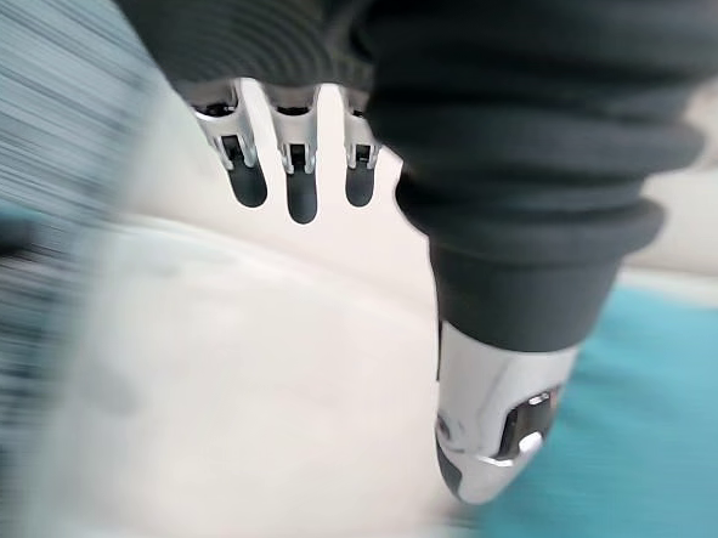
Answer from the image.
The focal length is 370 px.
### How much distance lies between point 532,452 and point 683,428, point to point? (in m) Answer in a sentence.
From point 532,452 to point 683,428 it is 0.313 m.

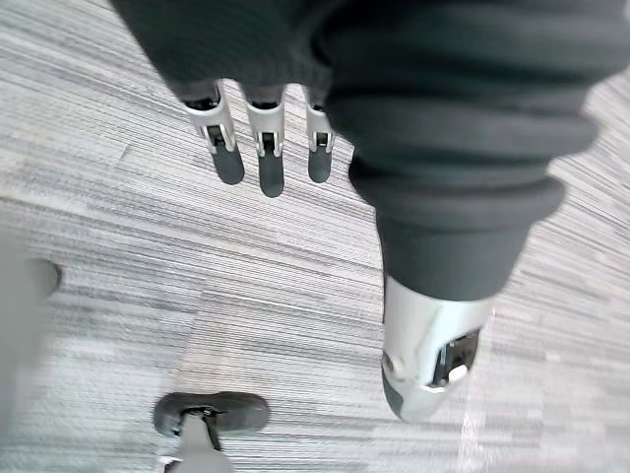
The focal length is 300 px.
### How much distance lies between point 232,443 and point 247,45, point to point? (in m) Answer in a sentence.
From point 232,443 to point 247,45 it is 0.587 m.

